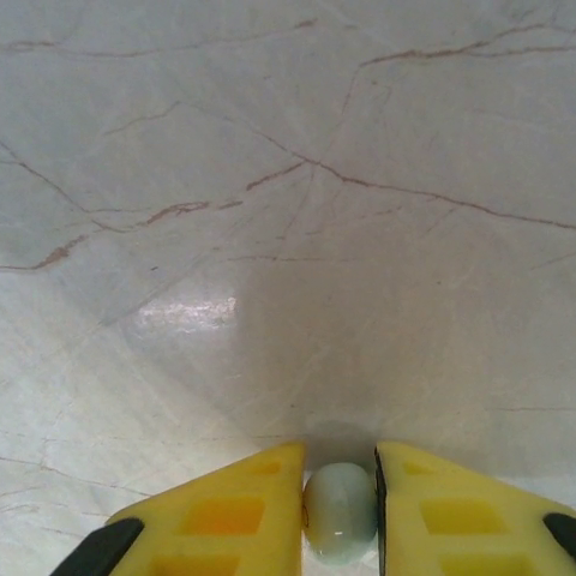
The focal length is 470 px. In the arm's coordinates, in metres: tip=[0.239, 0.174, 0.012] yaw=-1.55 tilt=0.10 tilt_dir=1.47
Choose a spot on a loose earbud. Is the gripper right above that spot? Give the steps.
Loose earbud: at (341, 510)
Spot straight below the gripper: (341, 467)
Error right in the picture ≈ 0.001 m
Error up in the picture ≈ 0.000 m
Picture right, in the arm's axes = (cos(yaw), sin(yaw)) = (cos(-1.55), sin(-1.55)) = (0.021, -1.000)
Picture up, in the arm's axes = (-sin(yaw), cos(yaw)) = (1.000, 0.021)
Move = error right · picture right + error up · picture up = 0.001 · (0.021, -1.000) + 0.000 · (1.000, 0.021) = (0.000, -0.001) m
Goal = tip + move = (0.239, 0.174) + (0.000, -0.001) = (0.239, 0.173) m
Length of the move = √(0.000² + (-0.001)²) = 0.001 m
Lined up (within 0.02 m)? 0.001 < 0.02, so yes
